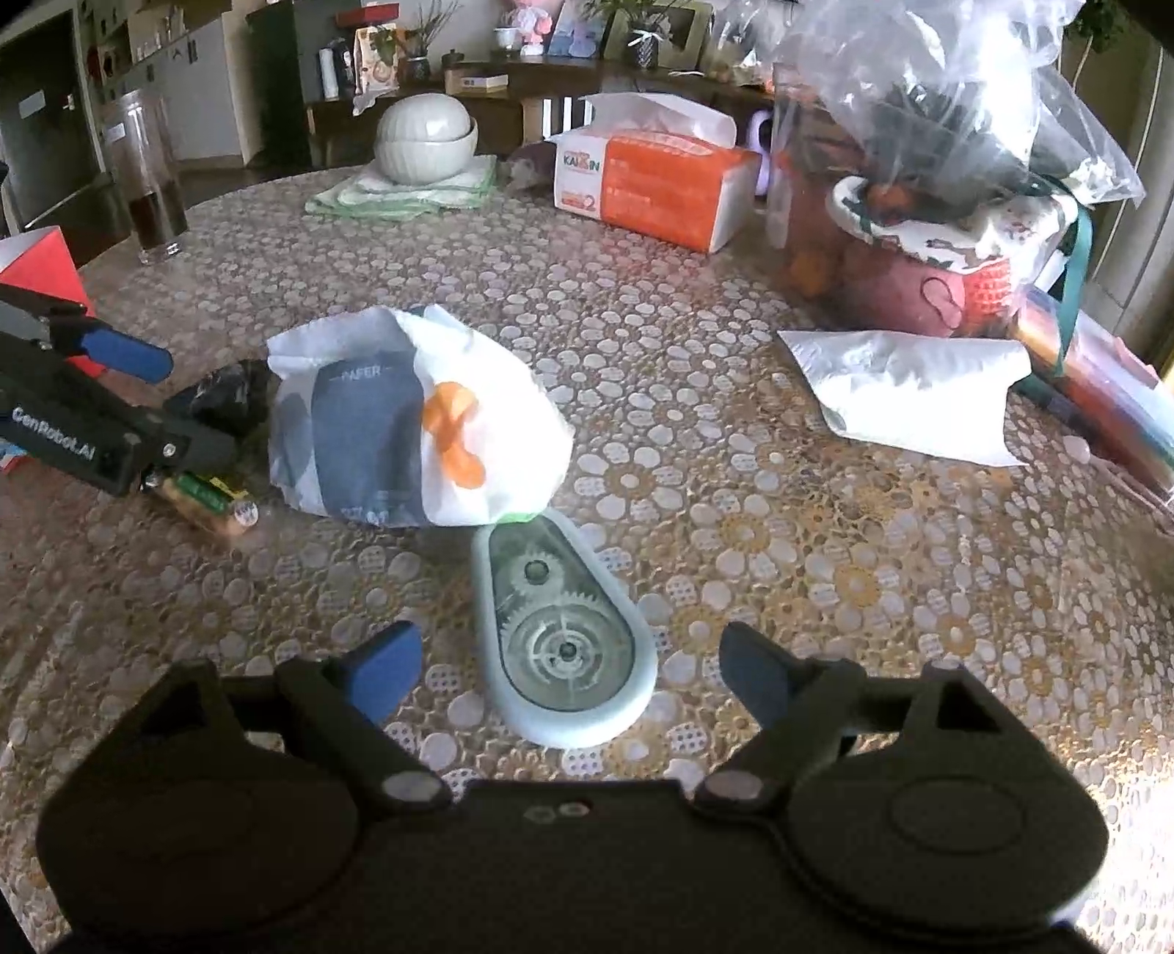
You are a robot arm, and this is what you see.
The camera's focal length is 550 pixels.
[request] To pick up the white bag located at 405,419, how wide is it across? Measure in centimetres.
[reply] ~6.8 cm.
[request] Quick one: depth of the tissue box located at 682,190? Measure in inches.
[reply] ~12.4 in.
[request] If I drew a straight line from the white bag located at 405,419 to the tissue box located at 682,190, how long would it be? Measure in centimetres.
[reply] ~26.4 cm.
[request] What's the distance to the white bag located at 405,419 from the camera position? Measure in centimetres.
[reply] ~16.9 cm.
